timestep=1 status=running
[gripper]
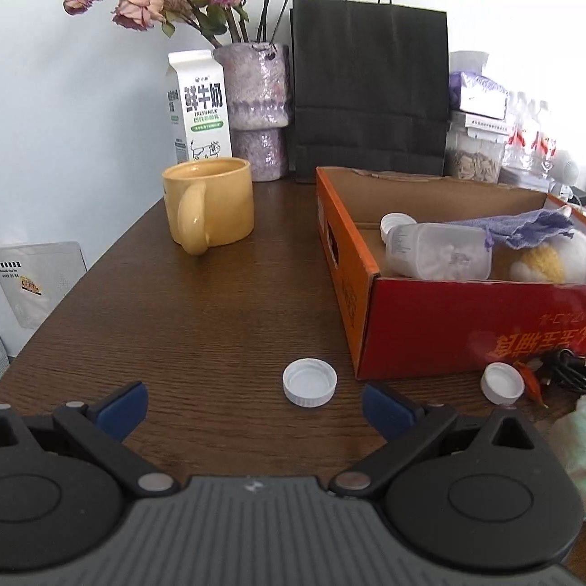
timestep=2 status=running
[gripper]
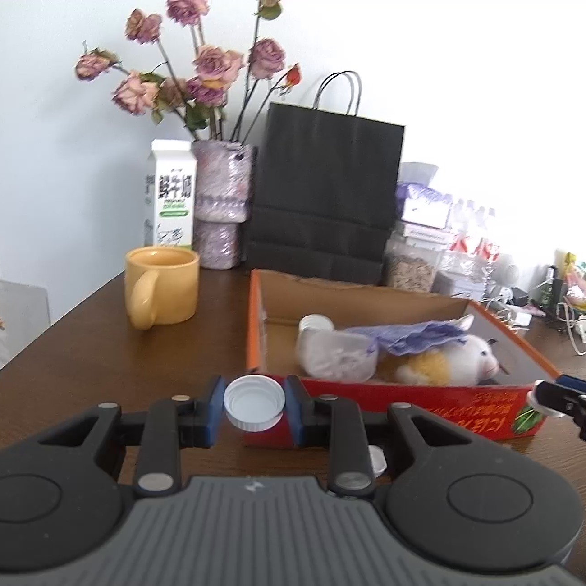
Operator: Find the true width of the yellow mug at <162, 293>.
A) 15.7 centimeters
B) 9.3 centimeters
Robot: B
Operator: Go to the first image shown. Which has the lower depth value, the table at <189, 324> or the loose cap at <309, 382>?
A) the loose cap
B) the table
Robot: A
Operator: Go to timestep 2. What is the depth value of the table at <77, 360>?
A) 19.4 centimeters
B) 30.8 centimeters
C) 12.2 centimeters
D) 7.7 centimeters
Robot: B
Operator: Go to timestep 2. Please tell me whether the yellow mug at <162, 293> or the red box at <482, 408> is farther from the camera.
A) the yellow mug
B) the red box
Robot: A
